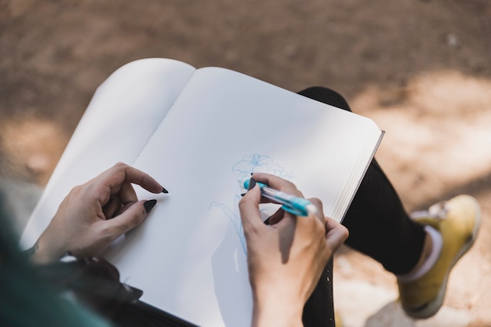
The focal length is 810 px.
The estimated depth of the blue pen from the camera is 100.9 centimetres.
